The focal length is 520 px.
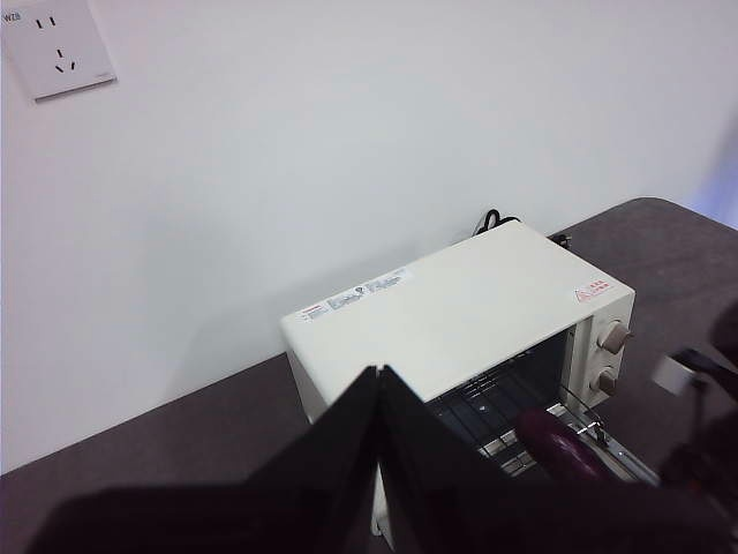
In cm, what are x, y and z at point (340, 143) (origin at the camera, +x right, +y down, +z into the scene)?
(-5.3, -19.3, 75.3)

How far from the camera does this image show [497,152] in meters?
0.896

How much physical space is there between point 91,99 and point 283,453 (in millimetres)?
626

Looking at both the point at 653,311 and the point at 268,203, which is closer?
the point at 268,203

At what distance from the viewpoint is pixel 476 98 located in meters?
0.821

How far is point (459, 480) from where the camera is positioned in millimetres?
78

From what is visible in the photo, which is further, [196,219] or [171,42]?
[196,219]

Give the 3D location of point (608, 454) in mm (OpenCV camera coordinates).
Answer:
(268, 205, 611)

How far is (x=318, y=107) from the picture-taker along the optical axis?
71.2 cm

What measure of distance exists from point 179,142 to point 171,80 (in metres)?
0.073

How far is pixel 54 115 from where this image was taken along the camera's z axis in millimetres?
577

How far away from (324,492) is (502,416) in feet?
2.200

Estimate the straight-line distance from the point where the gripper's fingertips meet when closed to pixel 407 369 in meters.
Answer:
0.416

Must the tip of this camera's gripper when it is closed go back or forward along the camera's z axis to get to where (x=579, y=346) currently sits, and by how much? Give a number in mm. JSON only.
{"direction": "forward", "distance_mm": 478}

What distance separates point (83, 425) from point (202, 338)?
21.1 centimetres

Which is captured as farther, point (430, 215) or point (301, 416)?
point (430, 215)

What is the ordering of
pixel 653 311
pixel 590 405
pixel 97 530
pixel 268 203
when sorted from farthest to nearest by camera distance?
pixel 653 311
pixel 268 203
pixel 590 405
pixel 97 530

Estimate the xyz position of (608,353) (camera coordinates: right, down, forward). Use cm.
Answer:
(27.7, 9.1, 63.1)

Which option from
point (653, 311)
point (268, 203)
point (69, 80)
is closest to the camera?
point (69, 80)

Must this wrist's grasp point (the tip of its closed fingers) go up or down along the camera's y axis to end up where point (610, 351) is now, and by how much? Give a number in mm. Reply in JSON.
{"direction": "down", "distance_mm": 56}

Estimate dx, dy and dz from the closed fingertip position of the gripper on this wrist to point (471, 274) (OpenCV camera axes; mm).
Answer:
(115, -34, 524)

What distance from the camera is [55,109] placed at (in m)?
0.575

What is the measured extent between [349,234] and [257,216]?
0.156 m

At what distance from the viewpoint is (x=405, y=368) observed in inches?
21.06

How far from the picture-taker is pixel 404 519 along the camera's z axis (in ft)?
0.303

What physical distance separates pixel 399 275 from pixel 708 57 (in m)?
0.834

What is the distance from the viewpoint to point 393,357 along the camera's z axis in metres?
0.549
